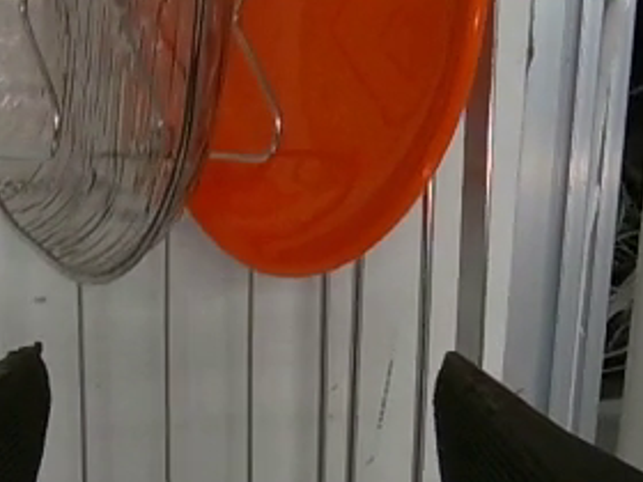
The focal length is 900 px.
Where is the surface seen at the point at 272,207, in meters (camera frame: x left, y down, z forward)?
(0.014, -0.009, 0.256)

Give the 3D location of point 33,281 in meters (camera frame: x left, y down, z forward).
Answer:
(0.103, 0.014, 0.315)

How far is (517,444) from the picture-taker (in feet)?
0.335

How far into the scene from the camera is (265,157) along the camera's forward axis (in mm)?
252

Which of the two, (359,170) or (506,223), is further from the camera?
(506,223)

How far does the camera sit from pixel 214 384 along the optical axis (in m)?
0.344

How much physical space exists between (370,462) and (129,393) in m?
0.106

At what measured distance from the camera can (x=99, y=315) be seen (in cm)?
32.5

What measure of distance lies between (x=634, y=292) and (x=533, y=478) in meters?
0.391

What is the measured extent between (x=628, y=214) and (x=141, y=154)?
320 mm

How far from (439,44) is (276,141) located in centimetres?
5.9

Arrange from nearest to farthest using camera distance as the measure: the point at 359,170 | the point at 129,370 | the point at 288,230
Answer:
1. the point at 359,170
2. the point at 288,230
3. the point at 129,370

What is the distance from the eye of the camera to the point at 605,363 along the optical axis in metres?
0.457

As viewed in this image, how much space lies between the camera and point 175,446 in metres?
0.343

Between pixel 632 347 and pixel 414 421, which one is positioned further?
pixel 632 347

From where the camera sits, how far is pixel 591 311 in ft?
1.455

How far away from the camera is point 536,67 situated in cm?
38.8

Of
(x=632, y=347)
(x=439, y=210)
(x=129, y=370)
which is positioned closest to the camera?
(x=129, y=370)

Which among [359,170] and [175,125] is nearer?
[175,125]

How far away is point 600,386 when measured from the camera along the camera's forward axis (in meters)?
0.456

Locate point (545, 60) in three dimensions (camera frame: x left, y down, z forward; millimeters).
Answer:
(-95, -77, 392)

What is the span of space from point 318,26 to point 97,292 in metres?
0.137

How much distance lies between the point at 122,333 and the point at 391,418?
0.387 feet
